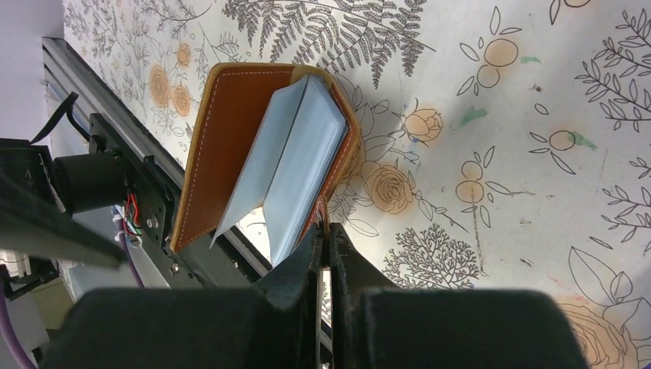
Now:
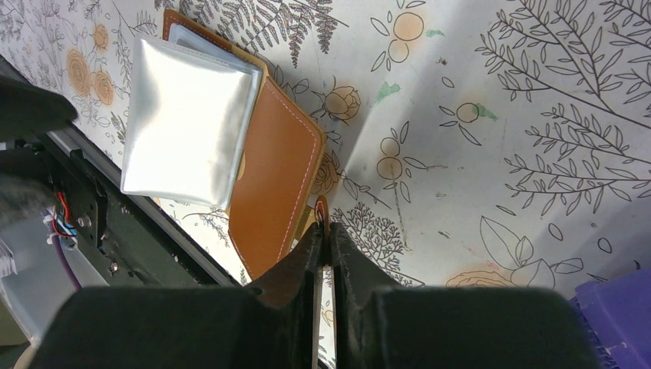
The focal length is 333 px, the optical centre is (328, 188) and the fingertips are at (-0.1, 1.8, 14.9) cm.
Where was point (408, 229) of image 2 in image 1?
[486, 254]
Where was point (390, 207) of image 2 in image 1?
[467, 230]
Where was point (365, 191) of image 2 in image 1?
[441, 213]
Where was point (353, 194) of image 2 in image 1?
[428, 215]
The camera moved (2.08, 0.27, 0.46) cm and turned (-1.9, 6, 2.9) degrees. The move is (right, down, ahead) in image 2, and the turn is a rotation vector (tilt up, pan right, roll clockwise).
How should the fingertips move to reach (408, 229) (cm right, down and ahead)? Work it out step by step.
In image 1: (486, 254)
Lens distortion: small
Without the rotation = (486, 254) rotated by (1.9, -6, -2.9) degrees = (447, 233)
Disparity in x = 447 - 408 = 39 px
Pixels from centre = 447 - 328 = 119 px
Depth = (focal length × move right - pixels from centre × move ahead) / disparity = (333 × 2.08 - 119 × 0.46) / 39 = (692.64 - 54.74) / 39 = 637.9 / 39 = 16.4 cm
Right of the camera = (x - centre x) × depth / focal length = (408 - 328) × 16.4 / 333 = 3.9 cm
Down from the camera = (y - centre y) × depth / focal length = (229 - 188) × 16.4 / 333 = 2.0 cm
From the fingertips = (right, down, depth) - fingertips = (3.9, 2.0, 16.4) - (-0.1, 1.8, 14.9) = (4.0, 0.2, 1.5) cm
Between the fingers? maybe
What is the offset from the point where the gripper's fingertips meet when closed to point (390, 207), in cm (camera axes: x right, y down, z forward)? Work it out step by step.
In image 1: (467, 230)
Lens distortion: small
Without the rotation = (467, 230) rotated by (1.9, -6, -2.9) degrees = (429, 212)
Disparity in x = 429 - 390 = 39 px
Pixels from centre = 429 - 328 = 101 px
Depth = (focal length × move right - pixels from centre × move ahead) / disparity = (333 × 2.08 - 101 × 0.46) / 39 = (692.64 - 46.46) / 39 = 646.18 / 39 = 16.6 cm
Right of the camera = (x - centre x) × depth / focal length = (390 - 328) × 16.6 / 333 = 3.1 cm
Down from the camera = (y - centre y) × depth / focal length = (207 - 188) × 16.6 / 333 = 0.9 cm
From the fingertips = (right, down, depth) - fingertips = (3.1, 0.9, 16.6) - (-0.1, 1.8, 14.9) = (3.2, -0.9, 1.7) cm
Between the fingers? no
